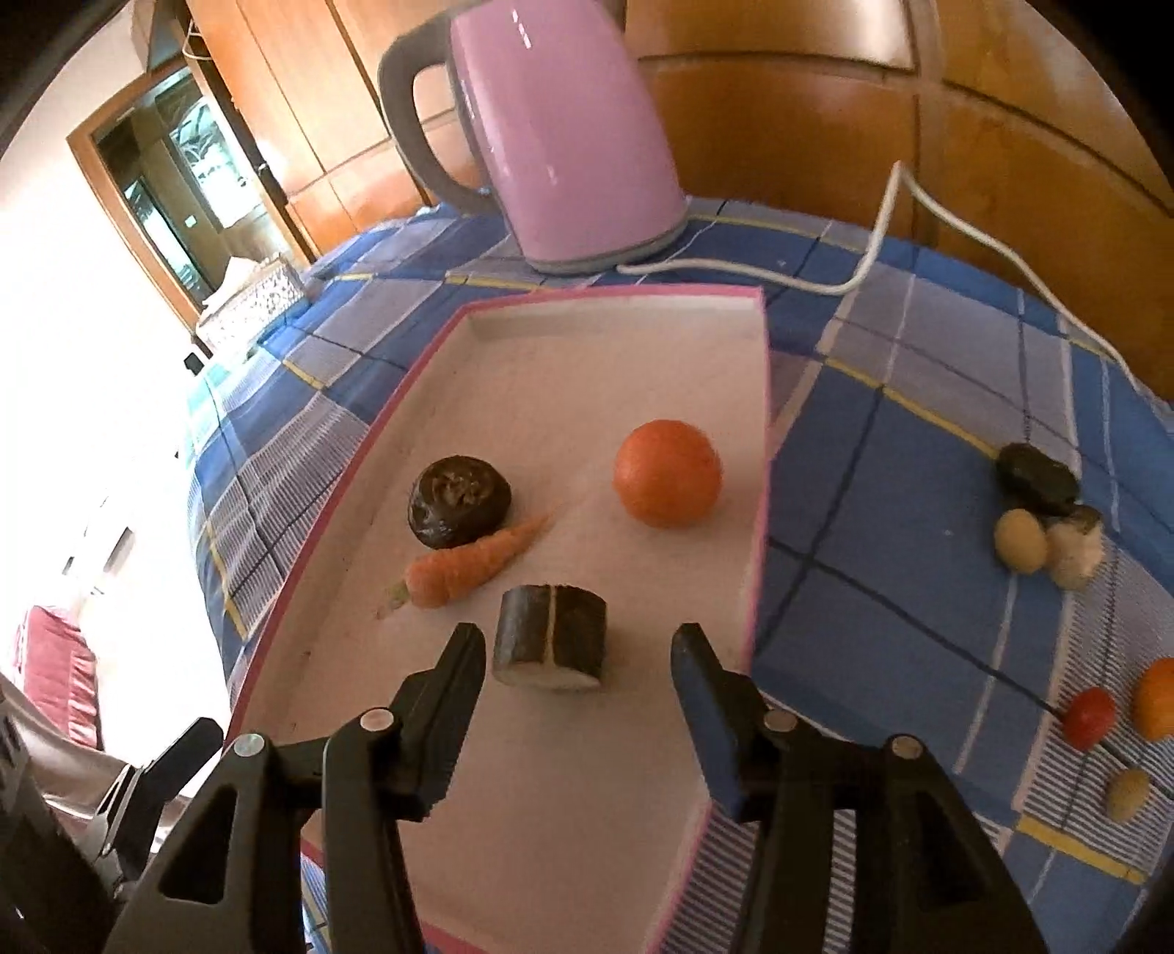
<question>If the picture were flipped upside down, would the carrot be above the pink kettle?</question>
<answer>Yes</answer>
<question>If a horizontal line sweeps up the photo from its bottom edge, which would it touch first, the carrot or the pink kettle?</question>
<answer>The carrot</answer>
